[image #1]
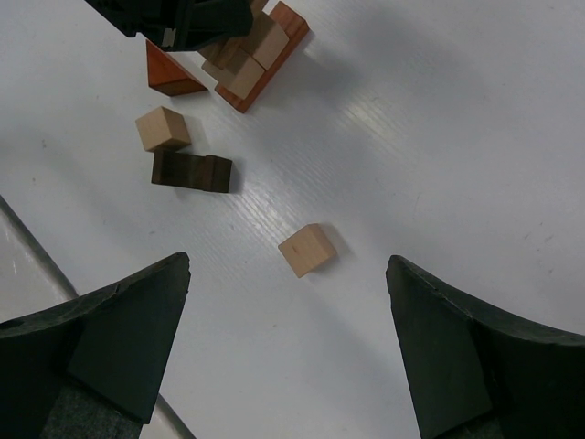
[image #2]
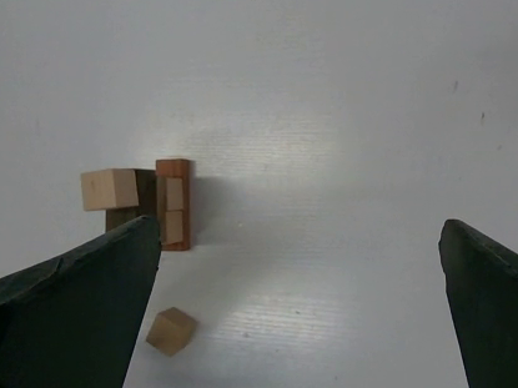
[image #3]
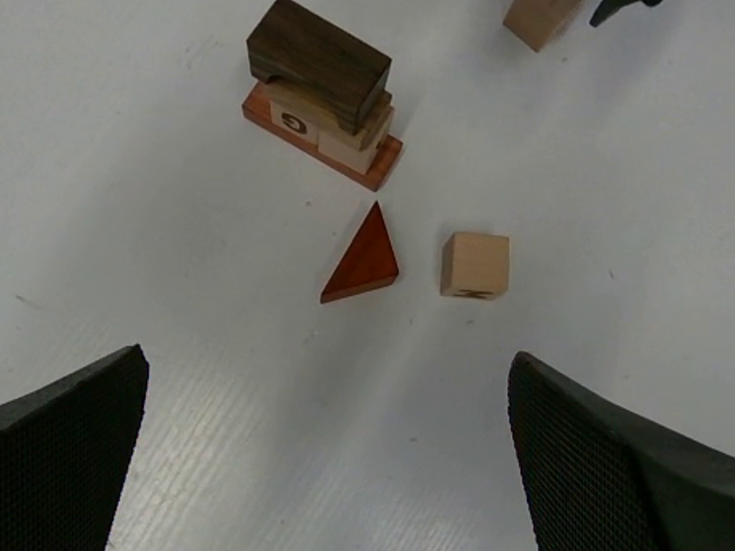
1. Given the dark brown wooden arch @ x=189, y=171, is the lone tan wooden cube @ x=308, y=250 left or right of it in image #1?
right
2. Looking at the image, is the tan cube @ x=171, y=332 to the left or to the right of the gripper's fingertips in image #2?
left
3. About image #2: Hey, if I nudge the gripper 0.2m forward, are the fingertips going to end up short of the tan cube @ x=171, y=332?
No.
